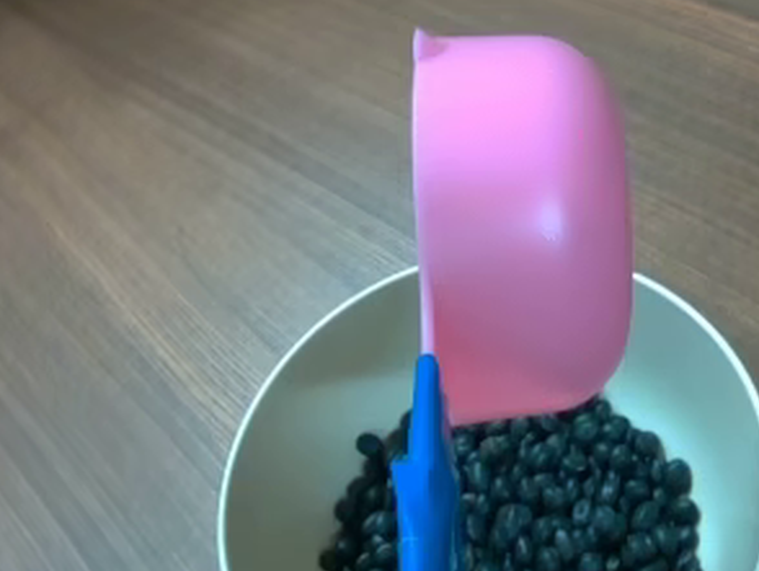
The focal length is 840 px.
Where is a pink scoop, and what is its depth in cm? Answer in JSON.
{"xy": [520, 138], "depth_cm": 12.1}
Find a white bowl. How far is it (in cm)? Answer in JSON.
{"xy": [336, 394], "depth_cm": 31.0}
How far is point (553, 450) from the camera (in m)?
0.30
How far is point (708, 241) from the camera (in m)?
0.40
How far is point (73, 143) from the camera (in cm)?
57.7
